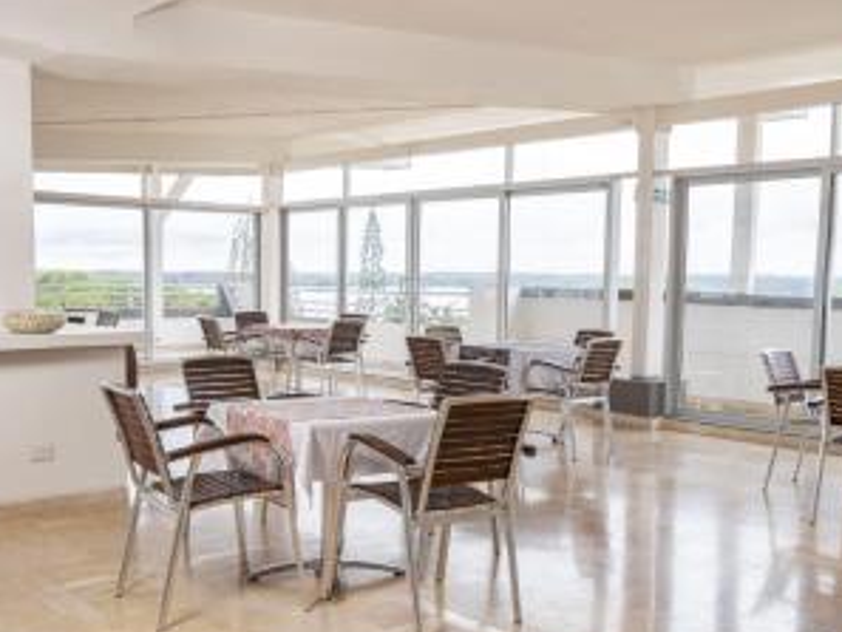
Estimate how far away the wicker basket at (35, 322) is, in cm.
488.7
